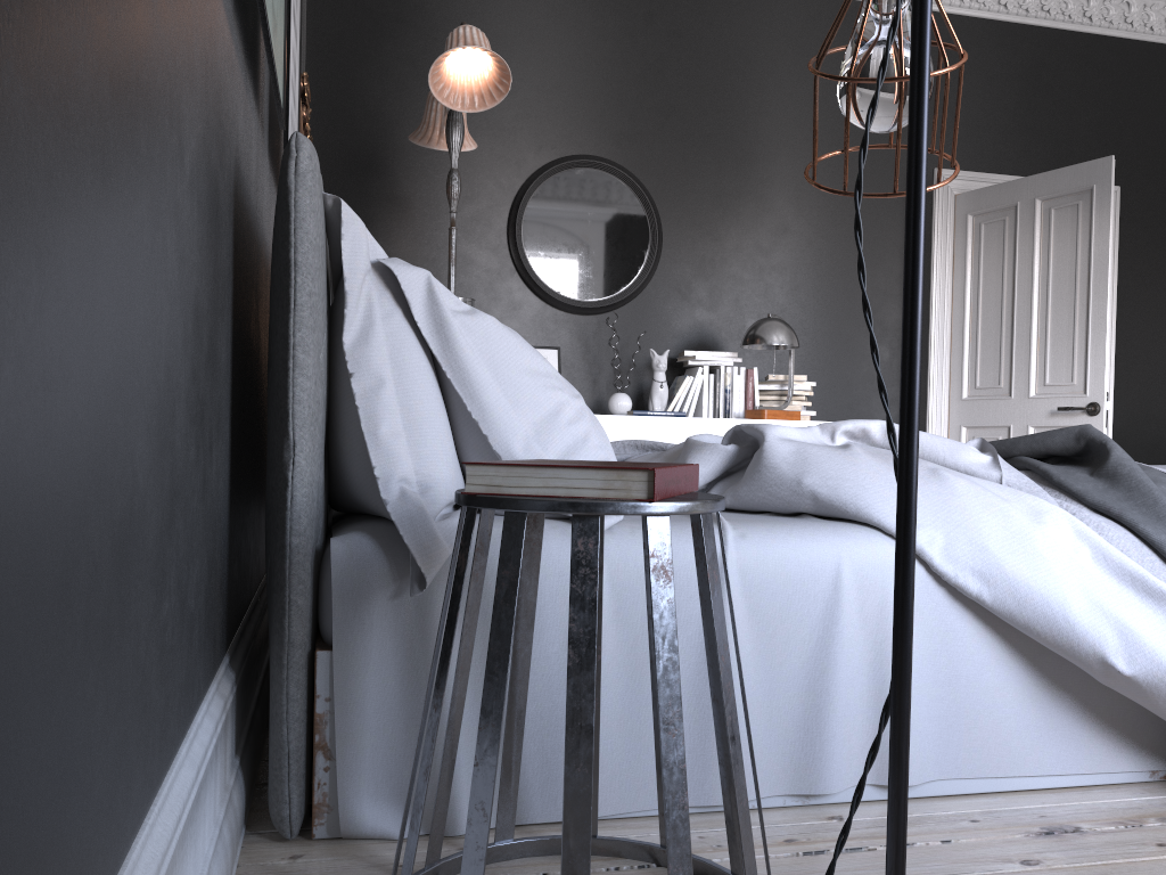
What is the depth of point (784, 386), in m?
5.941
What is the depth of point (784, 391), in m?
5.935
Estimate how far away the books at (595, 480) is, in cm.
152.9
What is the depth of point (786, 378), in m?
5.919
